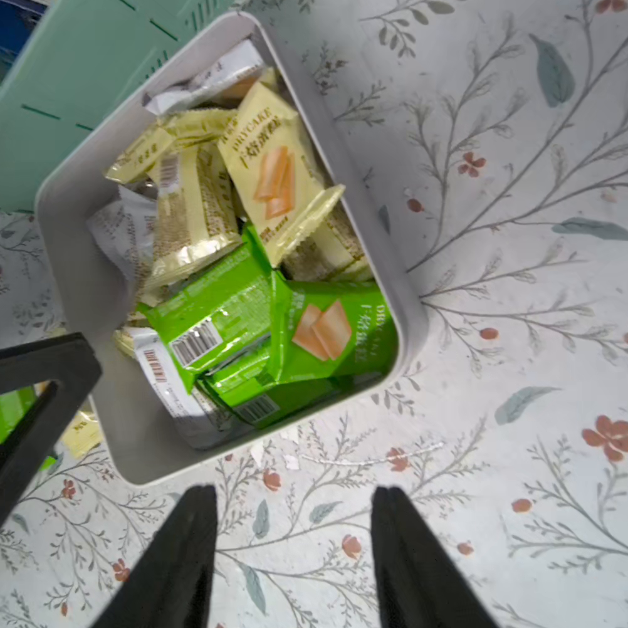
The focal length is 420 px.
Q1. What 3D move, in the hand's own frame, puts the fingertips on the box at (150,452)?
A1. 9.0 cm to the left, 11.7 cm down, 11.7 cm forward

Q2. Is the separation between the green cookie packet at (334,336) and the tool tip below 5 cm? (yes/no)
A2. no

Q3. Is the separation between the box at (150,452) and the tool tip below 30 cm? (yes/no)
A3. yes

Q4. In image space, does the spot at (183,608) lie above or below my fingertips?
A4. below

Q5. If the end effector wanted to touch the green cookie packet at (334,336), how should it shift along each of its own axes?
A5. 1.6 cm to the right, 3.0 cm down, 10.5 cm forward

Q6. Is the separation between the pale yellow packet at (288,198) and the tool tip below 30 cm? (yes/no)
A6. yes

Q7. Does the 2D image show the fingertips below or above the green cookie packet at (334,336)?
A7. below

